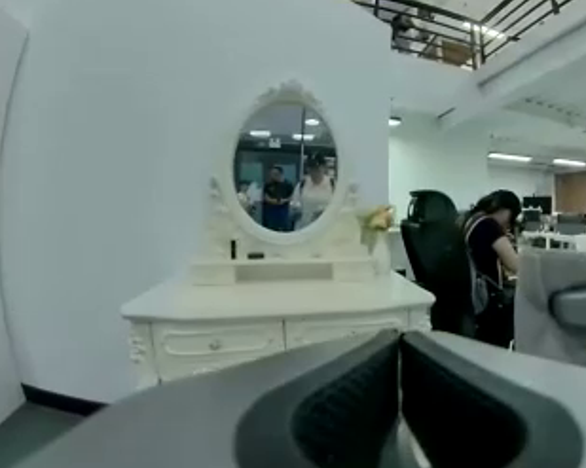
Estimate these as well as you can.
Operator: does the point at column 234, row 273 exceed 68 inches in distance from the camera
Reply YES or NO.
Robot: NO
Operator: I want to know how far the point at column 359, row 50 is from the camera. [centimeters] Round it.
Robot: 121 centimeters
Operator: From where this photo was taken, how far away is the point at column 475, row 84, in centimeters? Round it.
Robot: 274 centimeters
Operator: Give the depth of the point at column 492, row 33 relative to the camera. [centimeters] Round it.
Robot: 252 centimeters
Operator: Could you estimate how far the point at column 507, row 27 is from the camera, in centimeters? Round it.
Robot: 212 centimeters
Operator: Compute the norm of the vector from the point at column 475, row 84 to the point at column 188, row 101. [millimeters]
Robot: 3332 millimeters
